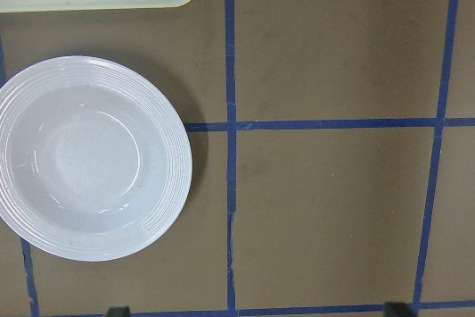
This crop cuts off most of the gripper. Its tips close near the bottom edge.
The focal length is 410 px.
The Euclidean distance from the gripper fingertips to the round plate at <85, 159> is 13.8 in.
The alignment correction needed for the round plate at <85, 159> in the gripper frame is 6.5 in to the left and 1.2 in up.
